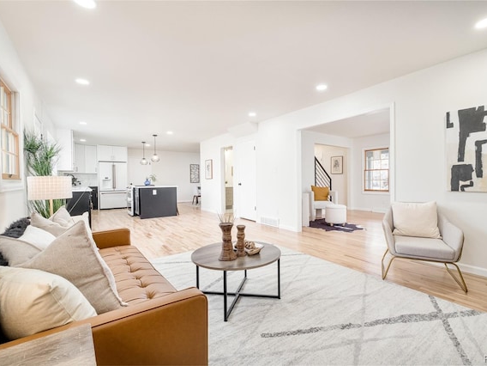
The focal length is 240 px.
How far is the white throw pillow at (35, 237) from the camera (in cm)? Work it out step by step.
Endpoints: (24, 231), (50, 244)
Physical size ~ 18.0 cm
Size in pixels = sqrt((50 - 24)**2 + (244 - 231)**2) = 29 px
Depth = focal length * physical size / size in pixels = 240 * 18.0 / 29 = 149.0 cm
